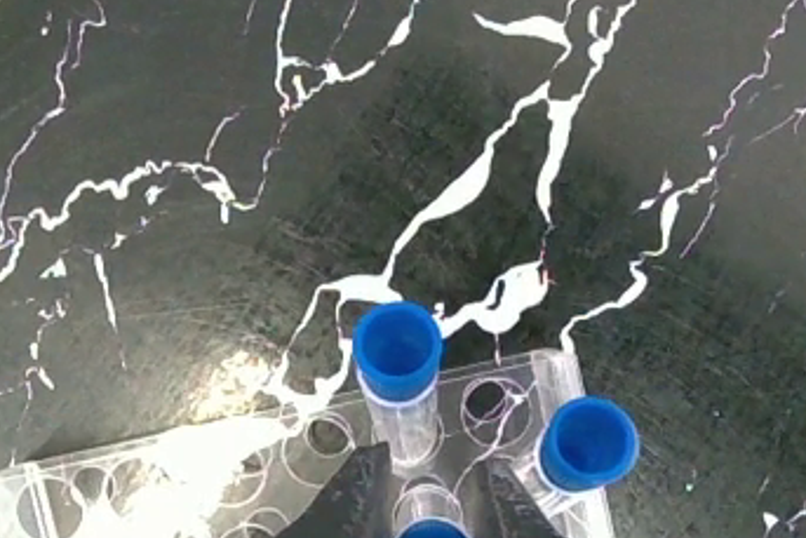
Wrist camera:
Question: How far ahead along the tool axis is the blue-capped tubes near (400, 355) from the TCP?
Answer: 8 millimeters

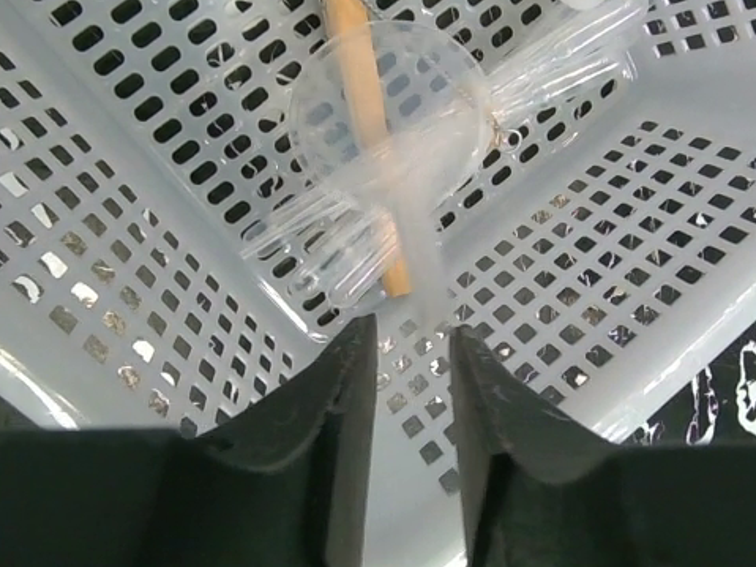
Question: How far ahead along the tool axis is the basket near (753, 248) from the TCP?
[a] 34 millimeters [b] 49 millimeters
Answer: b

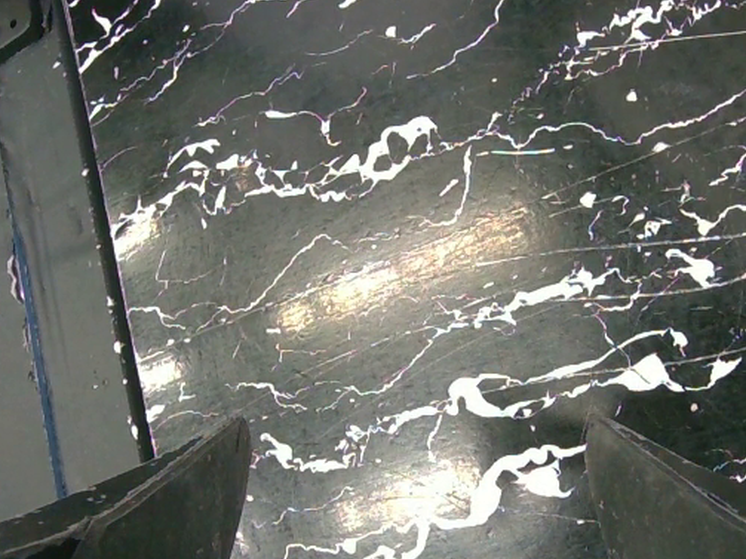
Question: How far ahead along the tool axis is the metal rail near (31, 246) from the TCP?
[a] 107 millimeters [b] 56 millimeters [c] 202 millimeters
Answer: c

